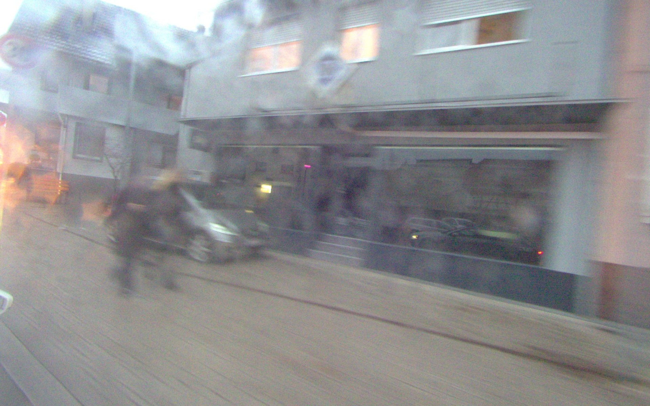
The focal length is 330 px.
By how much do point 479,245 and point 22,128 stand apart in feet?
64.7

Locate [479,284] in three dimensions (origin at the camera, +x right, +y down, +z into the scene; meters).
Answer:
(2.95, 1.33, 6.43)

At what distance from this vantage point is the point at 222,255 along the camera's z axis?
6399 mm

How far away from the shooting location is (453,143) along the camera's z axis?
6781 millimetres

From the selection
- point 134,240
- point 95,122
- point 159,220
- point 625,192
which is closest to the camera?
point 134,240

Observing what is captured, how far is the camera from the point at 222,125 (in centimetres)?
926

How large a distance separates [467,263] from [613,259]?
7.36 feet

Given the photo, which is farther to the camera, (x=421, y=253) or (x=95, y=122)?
(x=95, y=122)

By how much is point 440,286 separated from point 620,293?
279cm

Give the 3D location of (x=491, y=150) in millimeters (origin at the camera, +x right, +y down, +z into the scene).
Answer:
(3187, -1141, 6457)

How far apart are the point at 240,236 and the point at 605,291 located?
21.3ft

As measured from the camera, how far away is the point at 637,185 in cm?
542

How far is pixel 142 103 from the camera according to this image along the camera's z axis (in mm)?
17601

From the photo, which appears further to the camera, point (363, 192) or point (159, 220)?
point (363, 192)

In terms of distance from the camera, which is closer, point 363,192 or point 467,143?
point 467,143

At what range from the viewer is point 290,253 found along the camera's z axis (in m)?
8.37

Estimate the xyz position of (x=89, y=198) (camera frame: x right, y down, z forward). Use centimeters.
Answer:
(-1101, -60, 1554)

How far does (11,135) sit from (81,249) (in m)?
14.1

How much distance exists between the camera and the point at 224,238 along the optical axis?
6396 millimetres

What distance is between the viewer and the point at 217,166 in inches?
393

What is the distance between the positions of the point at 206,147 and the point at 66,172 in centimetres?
967

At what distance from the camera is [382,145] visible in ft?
24.4

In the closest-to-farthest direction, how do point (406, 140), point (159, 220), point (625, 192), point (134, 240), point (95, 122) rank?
point (134, 240) → point (159, 220) → point (625, 192) → point (406, 140) → point (95, 122)
